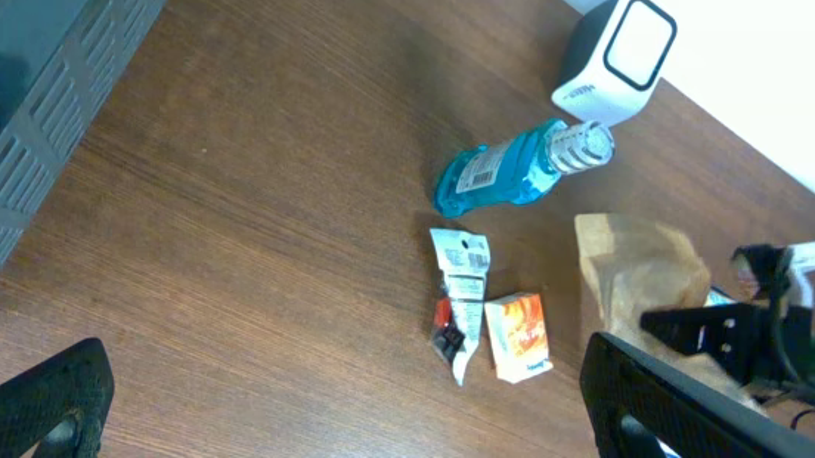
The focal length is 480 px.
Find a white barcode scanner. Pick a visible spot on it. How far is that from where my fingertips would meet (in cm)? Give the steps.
Where the fingertips would meet: at (345, 362), depth ≈ 9.5 cm
White barcode scanner: at (625, 31), depth ≈ 49.7 cm
Ahead = object depth − fingertip depth = 49.7 − 9.5 = 40.2 cm
Right of the fingertips ≈ 28.9 cm
Down from the fingertips ≈ -20.2 cm
Distance = √(ahead² + right² + down²) = √(40.2² + 28.9² + (-20.2)²) = 53.5 cm
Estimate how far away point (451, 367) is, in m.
0.447
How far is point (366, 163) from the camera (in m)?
0.450
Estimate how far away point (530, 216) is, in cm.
51.4
